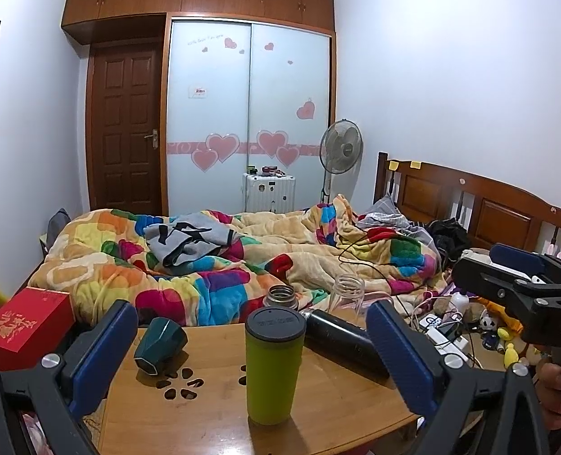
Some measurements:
Operator: Locate the dark green faceted cup with one point. Write "NOT_FOUND" for anything that's not in the picture.
Robot: (x=158, y=344)
Operator: Depth to the lime-green tumbler, please. Reply in plain English. Write "NOT_FOUND" for anything that's not in the picture.
Robot: Approximately 0.3 m.
Operator: What's the z-distance of the spot at pixel (x=138, y=243) from the camera? Reply in plain English.
Robot: Depth: 1.1 m.
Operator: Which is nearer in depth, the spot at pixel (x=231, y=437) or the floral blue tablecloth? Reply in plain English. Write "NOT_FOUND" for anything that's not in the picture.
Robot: NOT_FOUND
Operator: what is distance of the spot at pixel (x=390, y=132) to the camera
Reply in plain English.
Robot: Approximately 1.8 m.
